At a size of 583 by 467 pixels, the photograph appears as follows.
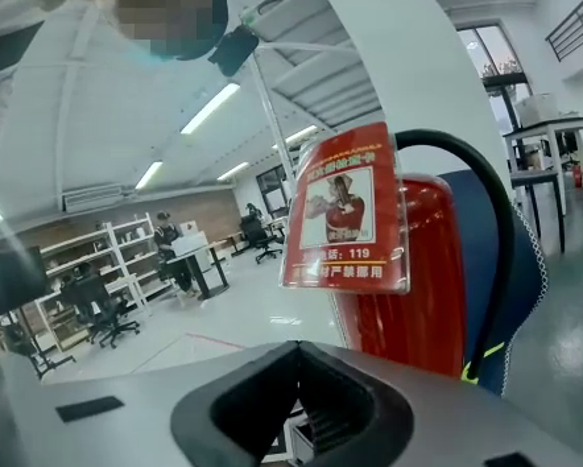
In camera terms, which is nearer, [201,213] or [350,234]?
[350,234]

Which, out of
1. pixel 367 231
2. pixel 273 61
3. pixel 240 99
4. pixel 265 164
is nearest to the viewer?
pixel 367 231

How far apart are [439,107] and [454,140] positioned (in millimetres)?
397

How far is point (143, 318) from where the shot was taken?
2788 millimetres

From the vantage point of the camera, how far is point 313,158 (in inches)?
6.50

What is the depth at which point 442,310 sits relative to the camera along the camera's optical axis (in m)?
0.12

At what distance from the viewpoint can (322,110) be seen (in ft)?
4.01

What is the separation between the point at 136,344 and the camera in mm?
1905

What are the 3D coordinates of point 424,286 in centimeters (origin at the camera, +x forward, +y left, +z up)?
(11.5, -8.9, -3.5)

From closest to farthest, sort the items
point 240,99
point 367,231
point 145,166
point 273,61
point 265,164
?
point 367,231 → point 273,61 → point 240,99 → point 145,166 → point 265,164

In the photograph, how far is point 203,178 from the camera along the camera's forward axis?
509.5 cm

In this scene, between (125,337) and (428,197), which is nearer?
(428,197)

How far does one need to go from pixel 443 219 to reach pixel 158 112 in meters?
3.58

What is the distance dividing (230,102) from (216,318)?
3189 millimetres

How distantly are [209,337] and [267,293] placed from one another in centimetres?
85.6

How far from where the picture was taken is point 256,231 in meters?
4.47

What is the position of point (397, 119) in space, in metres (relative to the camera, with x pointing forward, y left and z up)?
(0.405, -0.248, 0.275)

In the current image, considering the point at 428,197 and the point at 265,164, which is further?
the point at 265,164

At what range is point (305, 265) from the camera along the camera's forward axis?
0.434 ft

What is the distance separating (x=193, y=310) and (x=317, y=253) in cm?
297.3

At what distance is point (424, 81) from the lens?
13.56 inches

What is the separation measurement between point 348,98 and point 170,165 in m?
4.56

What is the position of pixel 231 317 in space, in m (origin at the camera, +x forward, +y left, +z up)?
(1.991, 0.651, -0.891)
